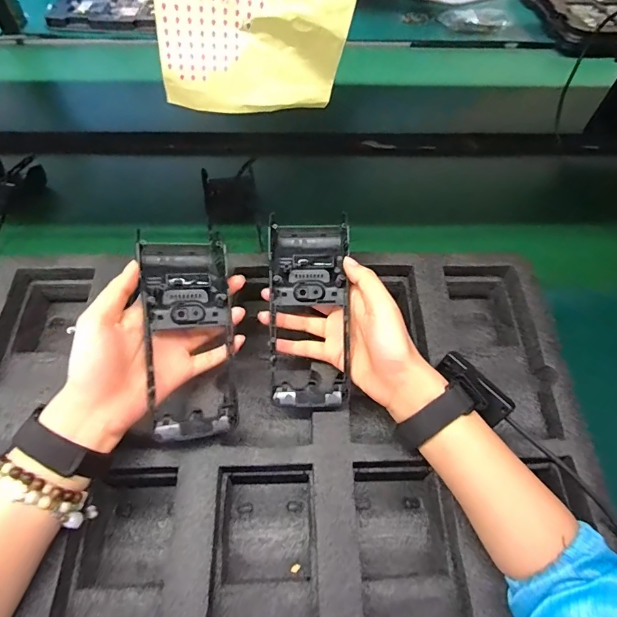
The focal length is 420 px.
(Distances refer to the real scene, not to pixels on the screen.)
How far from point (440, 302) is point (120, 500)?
377 millimetres

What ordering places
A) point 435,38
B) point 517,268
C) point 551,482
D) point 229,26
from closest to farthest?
point 229,26
point 551,482
point 517,268
point 435,38

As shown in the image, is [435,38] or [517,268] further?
[435,38]

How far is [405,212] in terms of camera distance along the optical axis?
0.819 metres

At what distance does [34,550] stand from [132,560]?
0.104m

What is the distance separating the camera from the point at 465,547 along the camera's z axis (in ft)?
1.108

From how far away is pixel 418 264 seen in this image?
0.464 m

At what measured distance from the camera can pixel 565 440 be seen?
1.269 feet

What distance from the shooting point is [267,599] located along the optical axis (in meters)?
0.338

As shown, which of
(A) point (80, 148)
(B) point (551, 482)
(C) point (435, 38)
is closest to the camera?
(B) point (551, 482)

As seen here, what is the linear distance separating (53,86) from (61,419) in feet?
3.142

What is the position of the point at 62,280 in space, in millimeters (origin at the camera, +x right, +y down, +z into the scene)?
(-275, -32, 474)

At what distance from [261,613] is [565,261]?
2.043 ft

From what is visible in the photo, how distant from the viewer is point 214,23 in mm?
274

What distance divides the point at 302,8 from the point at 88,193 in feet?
1.745

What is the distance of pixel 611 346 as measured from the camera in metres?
0.600

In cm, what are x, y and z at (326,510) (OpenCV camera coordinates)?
(1.5, 16.6, 34.9)

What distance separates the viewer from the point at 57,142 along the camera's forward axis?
28.06 inches

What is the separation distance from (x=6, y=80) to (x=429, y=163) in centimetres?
91.3

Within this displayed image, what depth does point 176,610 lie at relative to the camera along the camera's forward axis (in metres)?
0.312

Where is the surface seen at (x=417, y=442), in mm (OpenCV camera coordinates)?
(90, 110, 349)

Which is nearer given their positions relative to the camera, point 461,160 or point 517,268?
point 517,268

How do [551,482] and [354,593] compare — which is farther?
[551,482]
